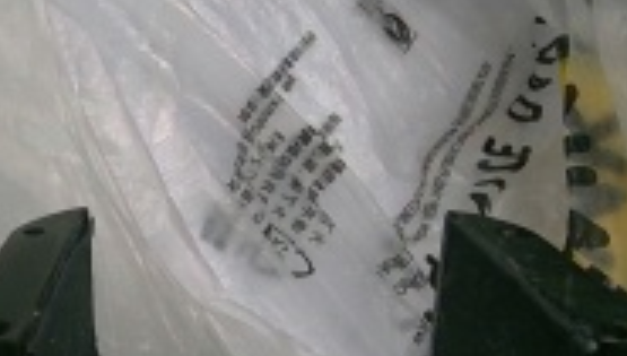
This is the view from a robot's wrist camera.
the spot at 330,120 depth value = 8.3 inches
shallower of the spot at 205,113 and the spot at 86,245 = the spot at 86,245
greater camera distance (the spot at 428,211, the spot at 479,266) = the spot at 428,211
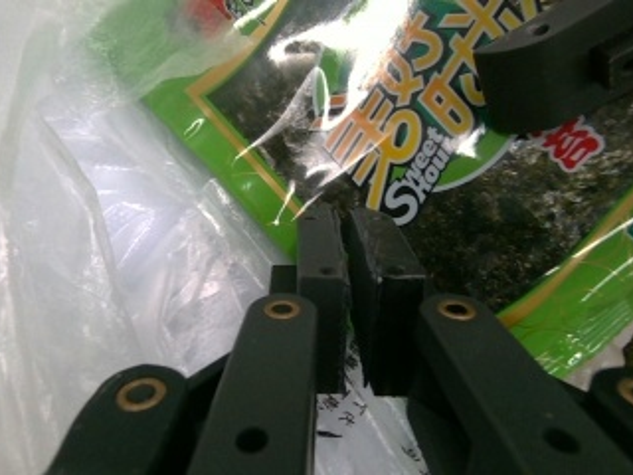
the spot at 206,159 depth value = 4.8 inches
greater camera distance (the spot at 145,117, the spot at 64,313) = the spot at 145,117
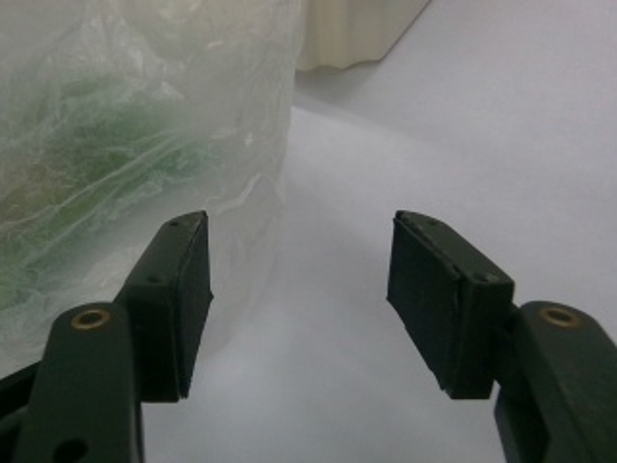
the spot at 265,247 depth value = 7.5 inches
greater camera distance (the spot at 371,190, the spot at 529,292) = the spot at 371,190
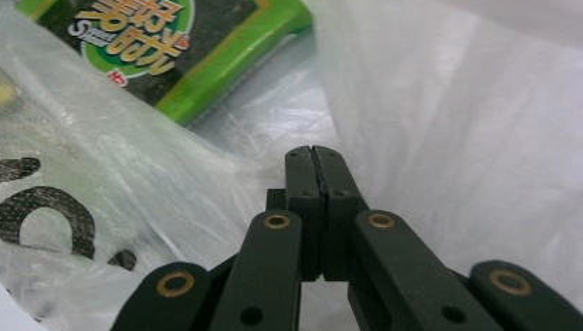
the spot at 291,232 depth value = 2.7 inches
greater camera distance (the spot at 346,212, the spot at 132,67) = the spot at 132,67
